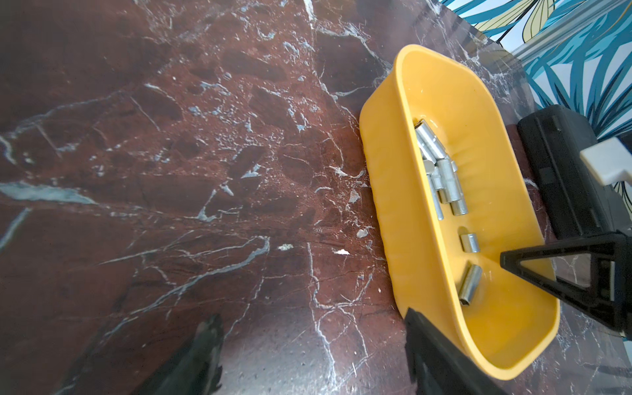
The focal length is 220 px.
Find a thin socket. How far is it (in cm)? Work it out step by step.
Position in the image: (424, 132)
Endpoints: (418, 123), (443, 158)
Span in pixels = √((443 − 418)² + (158 − 123)²) = 43 px
Actual span ≈ 4.9 cm
Depth = focal length × actual span / span in pixels = 220 × 4.9 / 43 = 25.1 cm
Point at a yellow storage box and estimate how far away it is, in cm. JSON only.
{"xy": [503, 329], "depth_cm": 19.8}
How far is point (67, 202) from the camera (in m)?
0.114
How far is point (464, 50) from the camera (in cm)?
41.9
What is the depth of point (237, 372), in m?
0.130
